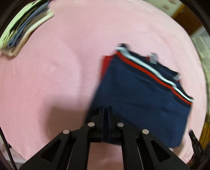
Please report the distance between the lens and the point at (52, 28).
6.4 in
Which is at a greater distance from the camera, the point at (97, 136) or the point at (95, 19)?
The point at (95, 19)
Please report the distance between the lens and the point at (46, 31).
6.2 in
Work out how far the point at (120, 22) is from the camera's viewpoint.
7.5 in
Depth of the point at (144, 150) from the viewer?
1.8 in
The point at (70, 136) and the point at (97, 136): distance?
1.0 in
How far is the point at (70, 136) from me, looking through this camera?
2.3 in
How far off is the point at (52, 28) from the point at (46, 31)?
0.9 in
